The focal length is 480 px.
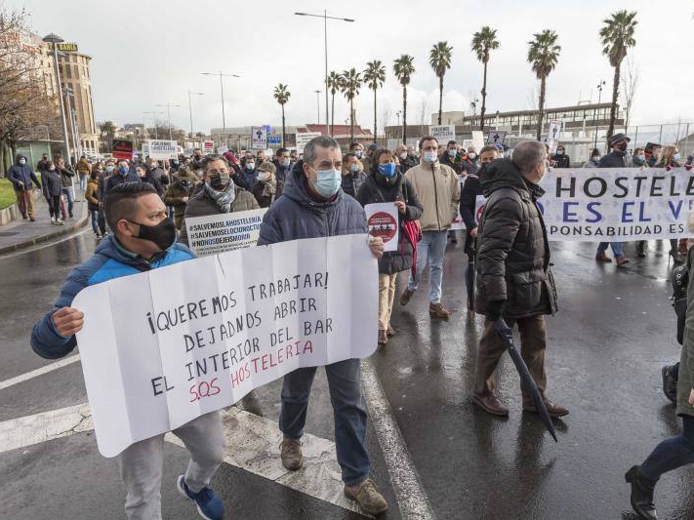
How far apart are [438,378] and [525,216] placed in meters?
1.79

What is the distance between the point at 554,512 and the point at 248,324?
200 centimetres

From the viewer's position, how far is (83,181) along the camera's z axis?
28.5 meters

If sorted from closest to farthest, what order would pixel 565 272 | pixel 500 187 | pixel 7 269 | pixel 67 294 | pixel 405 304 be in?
pixel 67 294 < pixel 500 187 < pixel 405 304 < pixel 565 272 < pixel 7 269

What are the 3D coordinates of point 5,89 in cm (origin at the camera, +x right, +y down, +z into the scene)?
(-1128, -565, 1634)

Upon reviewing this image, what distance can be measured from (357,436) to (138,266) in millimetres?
1475

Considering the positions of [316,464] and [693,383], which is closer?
[693,383]

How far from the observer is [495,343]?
3.66 meters

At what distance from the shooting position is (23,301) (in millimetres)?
7163

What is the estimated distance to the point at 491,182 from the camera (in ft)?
11.4

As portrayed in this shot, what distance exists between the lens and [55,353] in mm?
2065

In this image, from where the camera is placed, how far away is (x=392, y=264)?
520 cm

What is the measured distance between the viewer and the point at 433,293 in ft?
19.8

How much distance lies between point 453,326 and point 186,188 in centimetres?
415

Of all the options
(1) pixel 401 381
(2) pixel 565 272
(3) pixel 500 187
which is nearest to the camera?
(3) pixel 500 187

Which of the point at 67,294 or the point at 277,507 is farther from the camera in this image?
the point at 277,507

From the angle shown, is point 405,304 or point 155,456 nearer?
point 155,456

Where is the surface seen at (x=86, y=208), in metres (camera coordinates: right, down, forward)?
(-10.71, -2.13, 20.23)

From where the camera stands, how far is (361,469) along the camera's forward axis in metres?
2.74

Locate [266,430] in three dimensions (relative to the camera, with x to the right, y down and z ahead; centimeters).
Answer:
(-59, 126, 359)

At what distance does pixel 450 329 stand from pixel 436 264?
0.91 m

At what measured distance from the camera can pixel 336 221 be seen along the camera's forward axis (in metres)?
2.93

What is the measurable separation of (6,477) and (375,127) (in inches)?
2415
